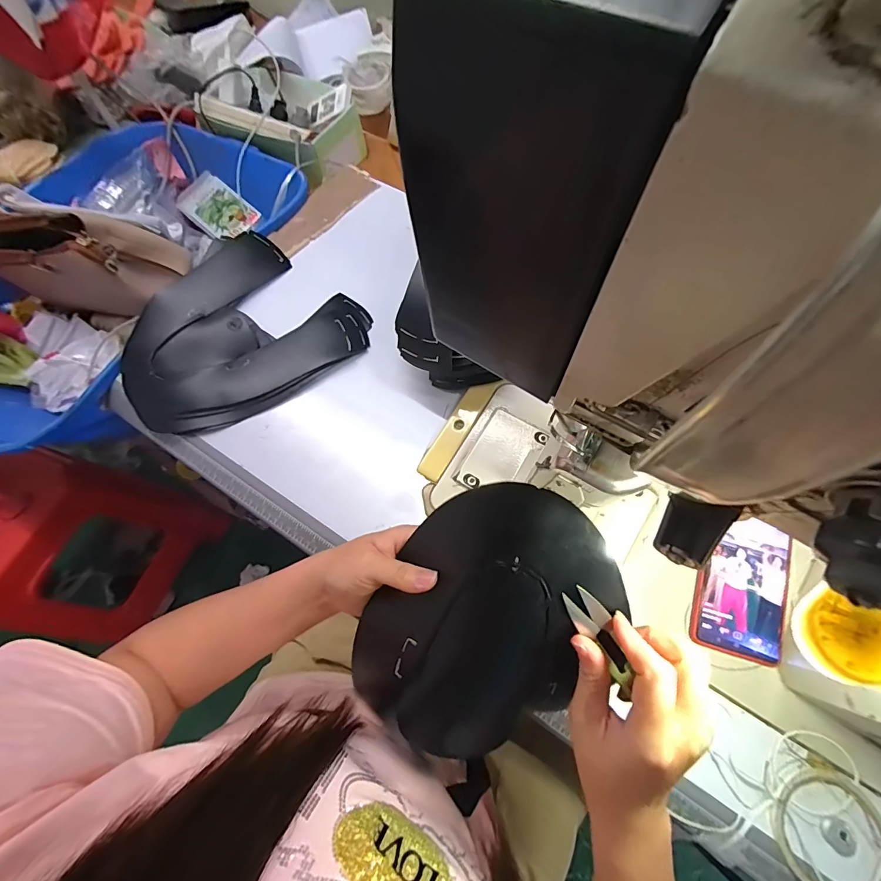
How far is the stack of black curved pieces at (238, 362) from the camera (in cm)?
55.5
